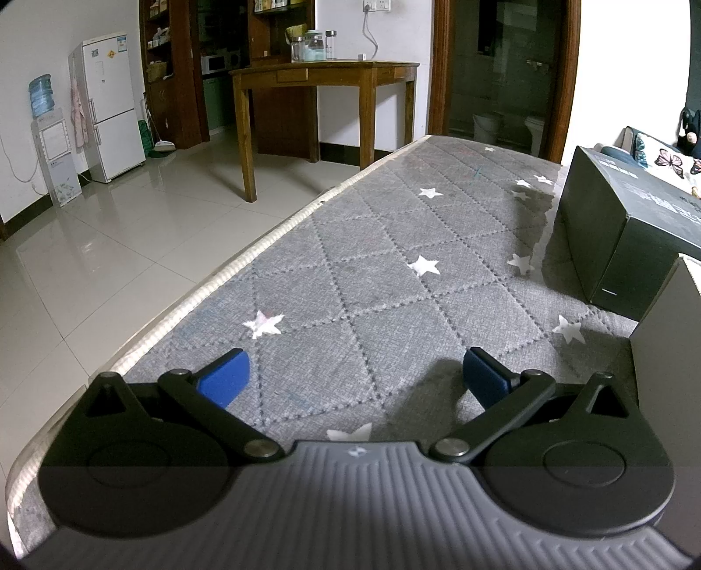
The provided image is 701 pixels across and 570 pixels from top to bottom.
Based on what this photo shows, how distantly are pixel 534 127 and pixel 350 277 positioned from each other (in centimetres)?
308.1

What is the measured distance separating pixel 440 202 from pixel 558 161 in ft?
6.026

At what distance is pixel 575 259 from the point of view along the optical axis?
22.6cm

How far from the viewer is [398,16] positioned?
153.4 cm

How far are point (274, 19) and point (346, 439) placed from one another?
291.2 cm

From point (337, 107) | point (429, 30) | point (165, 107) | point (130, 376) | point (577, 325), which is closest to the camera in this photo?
point (130, 376)

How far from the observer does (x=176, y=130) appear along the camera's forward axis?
2859mm

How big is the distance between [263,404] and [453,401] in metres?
0.088

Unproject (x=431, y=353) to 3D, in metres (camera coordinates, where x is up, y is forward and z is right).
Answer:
(-0.040, 0.163, 0.038)

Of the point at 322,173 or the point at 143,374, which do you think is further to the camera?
the point at 322,173

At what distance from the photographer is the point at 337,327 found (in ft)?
0.583

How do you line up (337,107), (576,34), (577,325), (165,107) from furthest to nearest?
(165,107)
(337,107)
(576,34)
(577,325)

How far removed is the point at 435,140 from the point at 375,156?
1799 millimetres

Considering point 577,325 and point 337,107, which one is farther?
point 337,107

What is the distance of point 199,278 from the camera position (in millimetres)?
1252

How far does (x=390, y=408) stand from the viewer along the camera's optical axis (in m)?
0.138

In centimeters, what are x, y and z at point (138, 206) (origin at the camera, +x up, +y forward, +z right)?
(47.7, 186.5, -150.6)

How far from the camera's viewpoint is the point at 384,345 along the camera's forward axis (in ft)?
0.549

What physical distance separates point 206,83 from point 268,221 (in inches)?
103.37

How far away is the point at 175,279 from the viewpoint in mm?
1245

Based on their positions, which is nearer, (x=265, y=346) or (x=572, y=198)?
(x=265, y=346)

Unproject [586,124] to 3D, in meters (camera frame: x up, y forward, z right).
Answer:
(0.878, 1.408, 1.343)

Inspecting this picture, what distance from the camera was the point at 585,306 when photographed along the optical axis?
18.6cm
